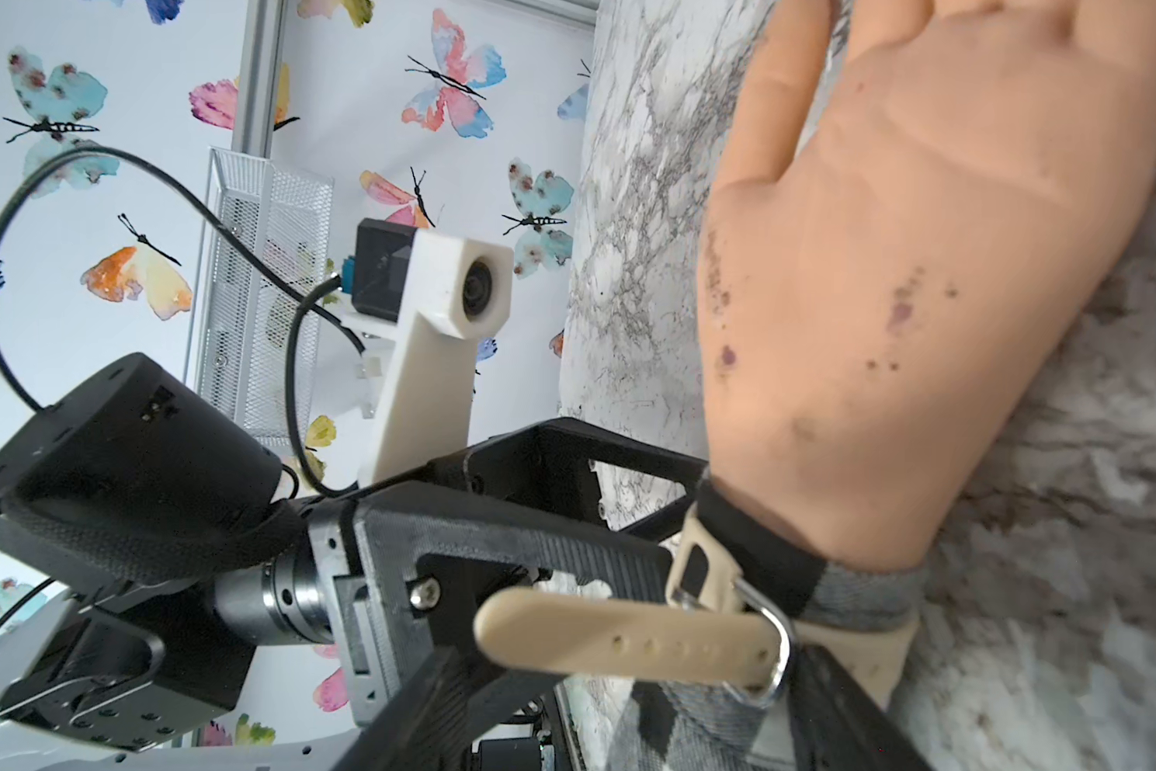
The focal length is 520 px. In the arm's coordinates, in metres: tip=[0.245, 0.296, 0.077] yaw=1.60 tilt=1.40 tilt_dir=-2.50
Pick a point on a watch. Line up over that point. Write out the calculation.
Watch: at (628, 637)
Going straight down, the gripper lands at: (934, 683)
Error right in the picture: about 0.017 m, ignoring height (the point only appears left of the landing spot because of the viewpoint)
Error up in the picture: about 0.007 m
Picture right, in the arm's axes = (cos(yaw), sin(yaw)) = (cos(1.60), sin(1.60)) = (-0.029, 1.000)
Picture up, in the arm's axes = (-sin(yaw), cos(yaw)) = (-1.000, -0.029)
Move = error right * picture right + error up * picture up = 0.017 * (-0.029, 1.000) + 0.007 * (-1.000, -0.029) = (-0.007, 0.017) m
Goal = tip + move = (0.245, 0.296) + (-0.007, 0.017) = (0.238, 0.313) m
Length of the move = sqrt((-0.007)^2 + 0.017^2) = 0.018 m
Lined up before the move (within 0.02 m)? 0.018 < 0.02, so yes
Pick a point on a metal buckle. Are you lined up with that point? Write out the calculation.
Metal buckle: at (786, 637)
Going straight down, the gripper lands at: (934, 683)
Error right in the picture: about 0.016 m, ignoring height (the point only appears left of the landing spot because of the viewpoint)
Error up in the picture: about 0.007 m
Picture right, in the arm's axes = (cos(yaw), sin(yaw)) = (cos(1.60), sin(1.60)) = (-0.029, 1.000)
Picture up, in the arm's axes = (-sin(yaw), cos(yaw)) = (-1.000, -0.029)
Move = error right * picture right + error up * picture up = 0.016 * (-0.029, 1.000) + 0.007 * (-1.000, -0.029) = (-0.007, 0.016) m
Goal = tip + move = (0.245, 0.296) + (-0.007, 0.016) = (0.238, 0.312) m
Length of the move = sqrt((-0.007)^2 + 0.016^2) = 0.017 m
Lined up (within 0.02 m)? 0.017 < 0.02, so yes
